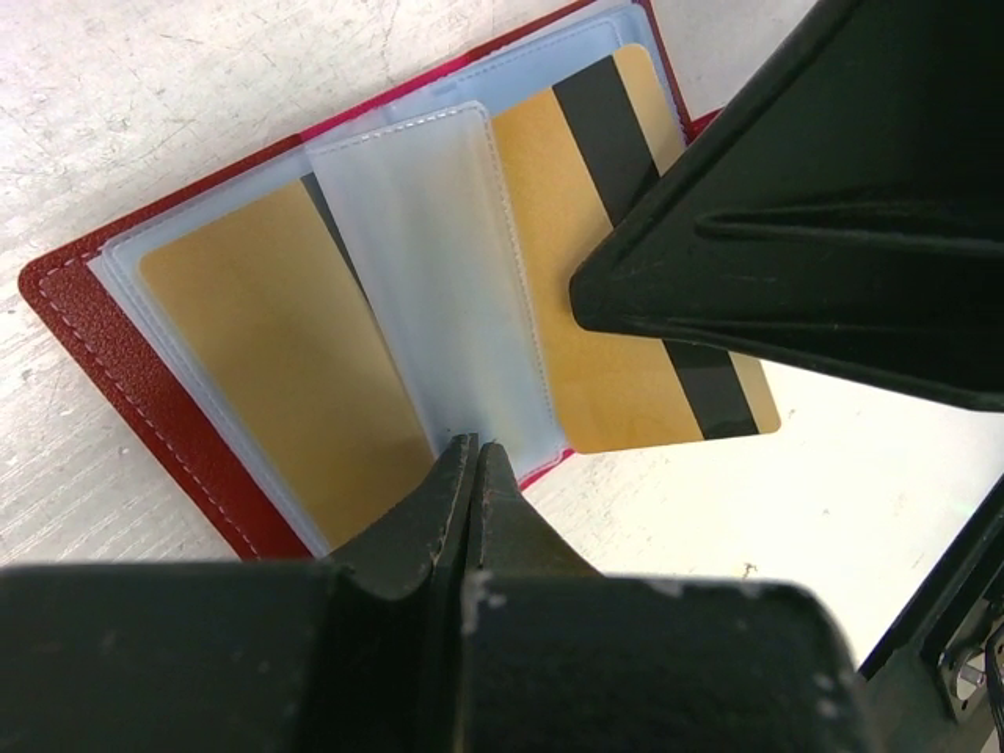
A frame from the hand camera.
Question: Relative to the card holder at pixel (413,189), is the thin gold-tan credit card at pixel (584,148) on the left or the right in the image?
Answer: right

Question: Is the card holder at pixel (413,189) less than 1.7 cm wide? Answer yes or no.
Answer: no

